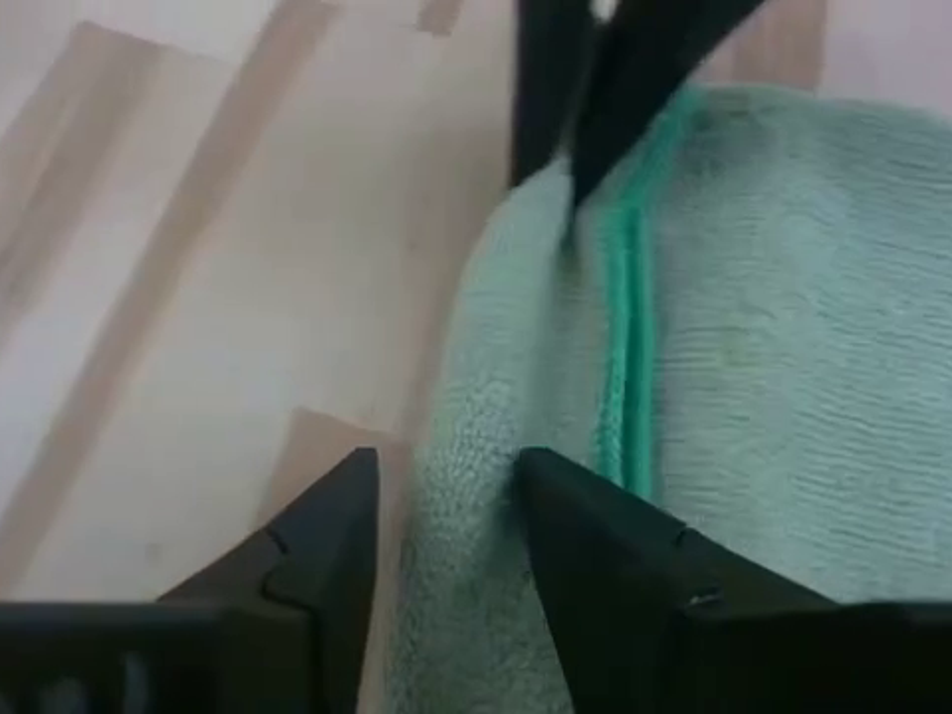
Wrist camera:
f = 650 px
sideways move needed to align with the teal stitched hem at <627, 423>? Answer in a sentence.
The arm's lateral step to align the jaws with the teal stitched hem at <627, 423> is 3.6 centimetres to the right.

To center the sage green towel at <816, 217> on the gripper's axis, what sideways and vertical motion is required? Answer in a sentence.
Move the gripper 8.4 centimetres to the right and 3.6 centimetres up.

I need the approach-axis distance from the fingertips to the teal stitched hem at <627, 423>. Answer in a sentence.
The teal stitched hem at <627, 423> lies ahead of the gripper tips, along the gripper axis, by 1.6 centimetres.

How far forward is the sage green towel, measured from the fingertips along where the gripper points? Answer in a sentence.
Along the tool axis, the sage green towel sits beyond the tool tip by 4.8 centimetres.

